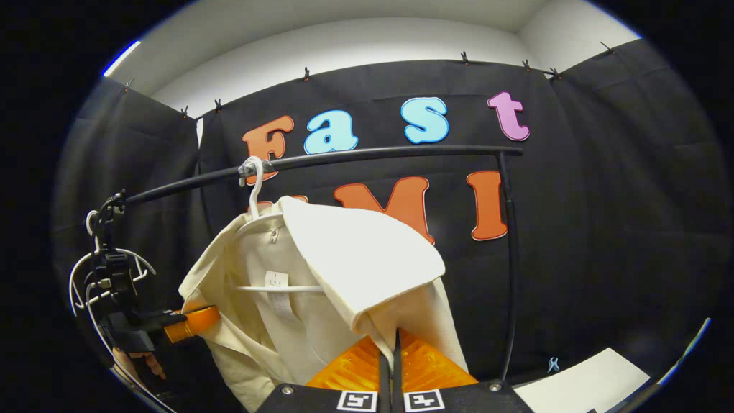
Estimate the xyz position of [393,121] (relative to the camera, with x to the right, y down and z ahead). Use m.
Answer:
(0.107, -0.422, 0.928)

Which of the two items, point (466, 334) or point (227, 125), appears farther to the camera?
point (227, 125)

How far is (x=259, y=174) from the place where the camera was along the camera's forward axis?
0.902ft

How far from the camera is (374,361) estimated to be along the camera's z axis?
3.55 inches

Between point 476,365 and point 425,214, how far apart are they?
0.99 m

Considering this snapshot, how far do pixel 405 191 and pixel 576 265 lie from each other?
1.03m

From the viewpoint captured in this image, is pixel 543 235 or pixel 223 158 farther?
pixel 223 158

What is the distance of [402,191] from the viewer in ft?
2.92

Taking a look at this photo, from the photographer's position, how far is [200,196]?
100.1cm

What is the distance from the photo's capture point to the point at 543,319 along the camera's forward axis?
0.79 meters

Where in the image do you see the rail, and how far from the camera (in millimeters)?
(392, 154), 336 millimeters

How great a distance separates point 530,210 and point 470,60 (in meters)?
1.00

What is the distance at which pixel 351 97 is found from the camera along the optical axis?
96.1 centimetres

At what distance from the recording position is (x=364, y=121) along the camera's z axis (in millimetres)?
943

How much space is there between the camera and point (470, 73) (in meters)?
0.91

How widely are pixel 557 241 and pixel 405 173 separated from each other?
82.9cm

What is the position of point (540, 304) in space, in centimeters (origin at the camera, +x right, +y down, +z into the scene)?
(86.8, 54.4, 79.9)
